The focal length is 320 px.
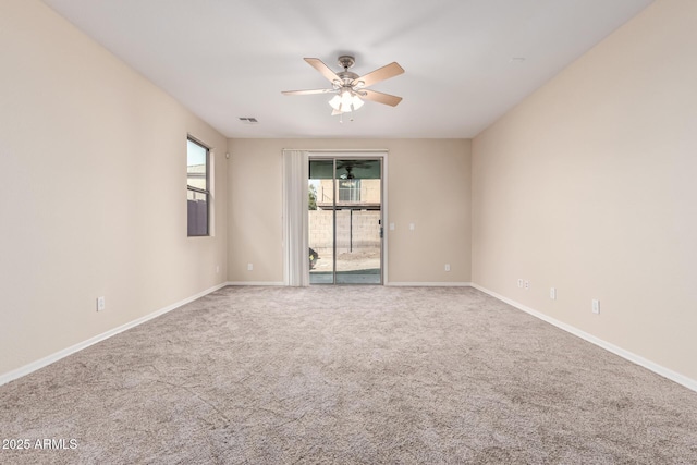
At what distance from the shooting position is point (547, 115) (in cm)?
353

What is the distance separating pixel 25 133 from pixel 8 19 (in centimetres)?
72

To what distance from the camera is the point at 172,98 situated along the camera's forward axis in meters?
3.98

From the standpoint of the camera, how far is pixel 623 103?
99.6 inches

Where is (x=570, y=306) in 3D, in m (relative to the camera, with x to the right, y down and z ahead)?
(2.19, 0.73, 3.13)

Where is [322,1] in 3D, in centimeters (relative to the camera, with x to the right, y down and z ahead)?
(-19, -167, 230)

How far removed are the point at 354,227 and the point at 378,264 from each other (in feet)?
2.99

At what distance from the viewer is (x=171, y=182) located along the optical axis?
3.99 meters

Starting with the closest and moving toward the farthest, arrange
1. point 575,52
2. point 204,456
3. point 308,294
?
point 204,456, point 575,52, point 308,294

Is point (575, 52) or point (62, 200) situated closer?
point (62, 200)

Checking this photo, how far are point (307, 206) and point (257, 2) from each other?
3.58m

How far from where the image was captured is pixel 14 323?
82.0 inches

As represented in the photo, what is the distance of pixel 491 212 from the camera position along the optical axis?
4973mm

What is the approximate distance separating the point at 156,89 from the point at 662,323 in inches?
203

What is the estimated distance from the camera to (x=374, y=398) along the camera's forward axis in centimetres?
183

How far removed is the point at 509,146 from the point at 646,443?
3777 millimetres

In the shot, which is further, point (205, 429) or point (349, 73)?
point (349, 73)

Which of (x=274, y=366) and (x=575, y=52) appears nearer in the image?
(x=274, y=366)

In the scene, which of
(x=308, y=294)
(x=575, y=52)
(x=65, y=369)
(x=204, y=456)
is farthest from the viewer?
(x=308, y=294)

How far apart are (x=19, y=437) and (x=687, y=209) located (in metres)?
3.89

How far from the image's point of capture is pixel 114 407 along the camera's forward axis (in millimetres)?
1715

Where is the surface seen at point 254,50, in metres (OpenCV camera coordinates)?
(-0.86, -1.66, 2.90)

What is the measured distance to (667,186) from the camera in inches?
85.7
